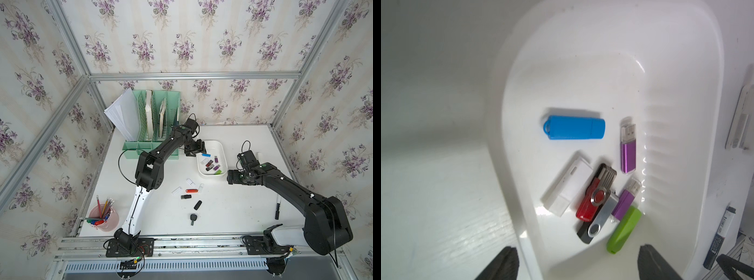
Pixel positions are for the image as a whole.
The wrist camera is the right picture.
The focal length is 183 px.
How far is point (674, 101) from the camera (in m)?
0.170
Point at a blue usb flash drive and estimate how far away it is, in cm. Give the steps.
Location: (573, 127)
Opposite edges: (574, 117), (574, 139)
Size in the image = 139 − 117 = 22 px
Real size ≈ 1.7 cm
Depth = focal length × real size / size in the image = 183 × 1.7 / 22 = 14.1 cm
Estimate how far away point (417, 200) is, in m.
0.114
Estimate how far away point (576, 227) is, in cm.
18.8
